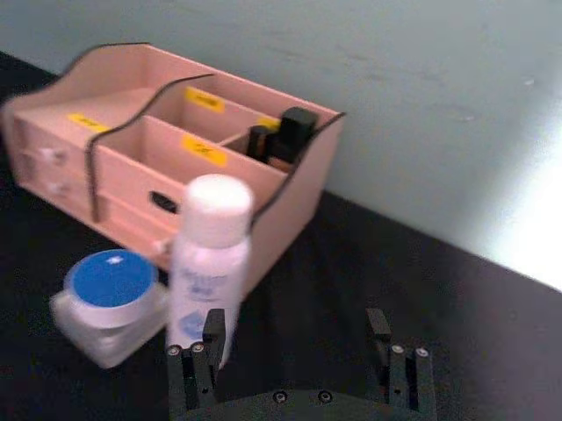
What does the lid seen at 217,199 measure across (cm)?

3.5 cm.

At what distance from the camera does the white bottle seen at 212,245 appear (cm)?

17.8 cm.

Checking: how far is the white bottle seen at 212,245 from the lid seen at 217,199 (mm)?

25 mm.

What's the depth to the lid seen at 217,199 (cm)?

17.1 cm.

